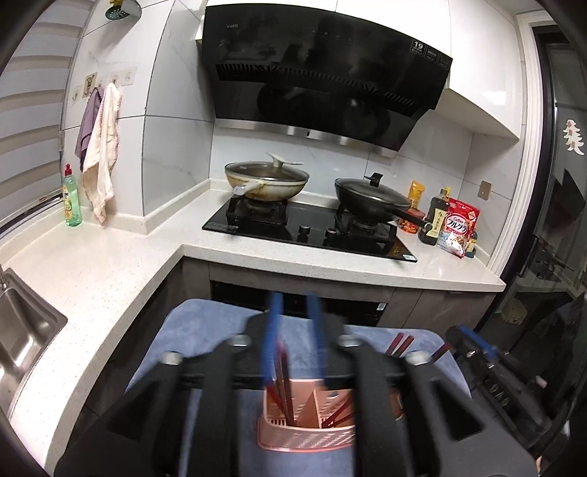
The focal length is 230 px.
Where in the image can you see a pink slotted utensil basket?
[304,435]

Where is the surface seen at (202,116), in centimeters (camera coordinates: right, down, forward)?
(-39.9, -52.8, 82.2)

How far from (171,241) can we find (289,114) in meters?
0.706

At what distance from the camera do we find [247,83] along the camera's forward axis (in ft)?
2.463

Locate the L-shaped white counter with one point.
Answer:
[91,286]

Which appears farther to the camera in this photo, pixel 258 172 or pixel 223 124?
pixel 223 124

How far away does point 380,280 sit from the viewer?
642 millimetres

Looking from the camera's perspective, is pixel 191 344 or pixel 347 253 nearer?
pixel 191 344

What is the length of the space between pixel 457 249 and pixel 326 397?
0.970 metres

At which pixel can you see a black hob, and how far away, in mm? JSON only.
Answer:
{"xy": [312, 231], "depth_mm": 806}

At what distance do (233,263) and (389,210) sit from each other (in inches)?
21.05

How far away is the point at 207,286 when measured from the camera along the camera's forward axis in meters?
0.670

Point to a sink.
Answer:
[22,330]

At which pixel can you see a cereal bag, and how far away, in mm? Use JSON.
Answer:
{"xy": [456, 229], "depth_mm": 869}

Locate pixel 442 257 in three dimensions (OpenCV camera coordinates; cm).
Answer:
(64.3, 8.4, 82.7)

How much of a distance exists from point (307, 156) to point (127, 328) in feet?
3.308

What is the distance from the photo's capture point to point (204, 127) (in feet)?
2.878

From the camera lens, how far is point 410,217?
60.3cm

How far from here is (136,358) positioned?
360 millimetres

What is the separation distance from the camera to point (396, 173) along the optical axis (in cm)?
107.8

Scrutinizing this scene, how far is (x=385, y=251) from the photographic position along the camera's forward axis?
0.763m

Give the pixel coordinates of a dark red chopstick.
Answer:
(280, 370)

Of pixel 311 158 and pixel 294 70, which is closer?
pixel 294 70
